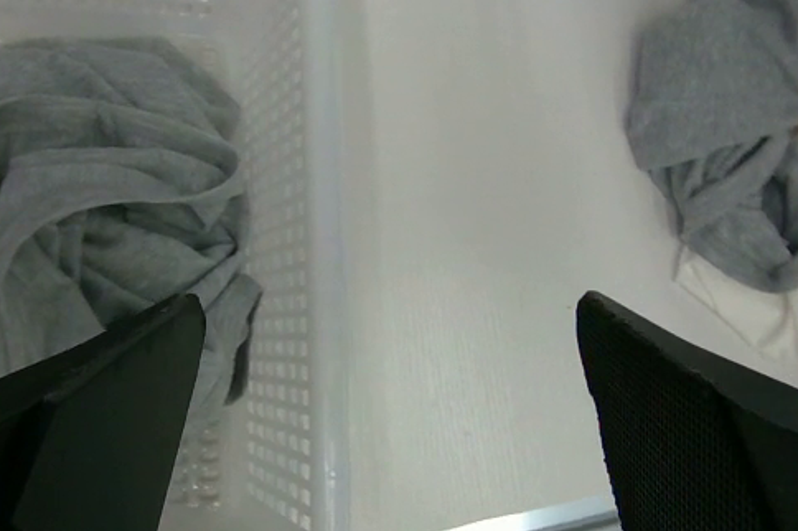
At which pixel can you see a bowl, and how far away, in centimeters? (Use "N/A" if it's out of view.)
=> N/A
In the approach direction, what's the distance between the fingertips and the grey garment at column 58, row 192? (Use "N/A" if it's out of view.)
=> Around 9.6 centimeters to go.
